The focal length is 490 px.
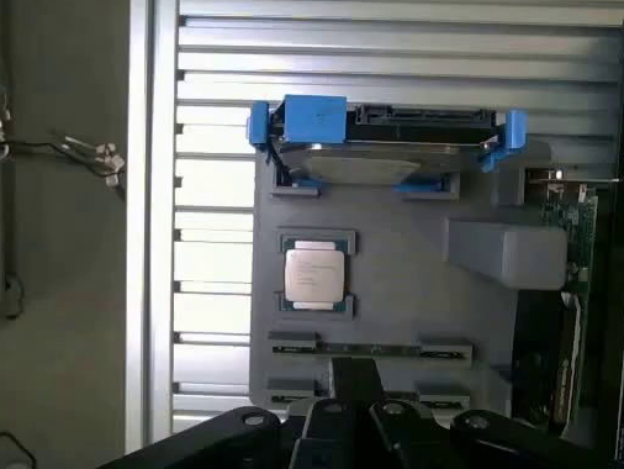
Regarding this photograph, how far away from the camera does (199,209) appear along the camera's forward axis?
1.211 feet

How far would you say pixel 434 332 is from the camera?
360 mm

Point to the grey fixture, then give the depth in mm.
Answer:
[411,307], 359 mm

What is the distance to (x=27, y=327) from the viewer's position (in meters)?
1.207

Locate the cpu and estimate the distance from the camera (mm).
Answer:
(315,273), 346 mm

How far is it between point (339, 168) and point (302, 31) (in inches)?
5.70

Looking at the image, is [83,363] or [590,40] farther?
[83,363]

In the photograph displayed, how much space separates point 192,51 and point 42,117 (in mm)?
981

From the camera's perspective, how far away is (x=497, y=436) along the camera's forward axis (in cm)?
9.8

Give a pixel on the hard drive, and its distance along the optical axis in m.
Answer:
(386, 140), 0.209 m

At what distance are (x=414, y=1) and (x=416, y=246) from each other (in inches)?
7.10

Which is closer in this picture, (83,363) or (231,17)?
(231,17)

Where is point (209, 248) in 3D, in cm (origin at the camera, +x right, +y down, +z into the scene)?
(-7.8, 1.1, 37.0)

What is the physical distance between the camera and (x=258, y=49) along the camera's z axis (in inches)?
14.28

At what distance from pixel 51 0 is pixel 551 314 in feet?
4.255

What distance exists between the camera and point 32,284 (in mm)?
1200

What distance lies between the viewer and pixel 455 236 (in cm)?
33.2

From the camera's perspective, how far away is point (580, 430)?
0.369m

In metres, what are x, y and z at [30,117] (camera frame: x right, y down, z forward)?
(-0.679, -0.281, 1.160)
